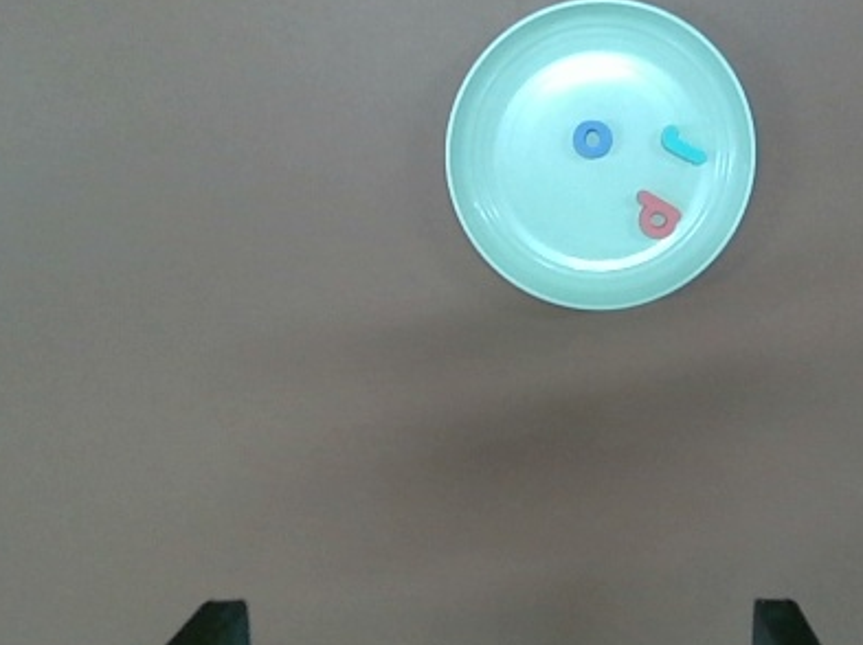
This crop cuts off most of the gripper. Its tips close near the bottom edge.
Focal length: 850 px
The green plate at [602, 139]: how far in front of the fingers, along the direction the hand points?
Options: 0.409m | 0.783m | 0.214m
0.409m
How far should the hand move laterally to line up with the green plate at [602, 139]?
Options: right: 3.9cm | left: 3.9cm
right: 3.9cm
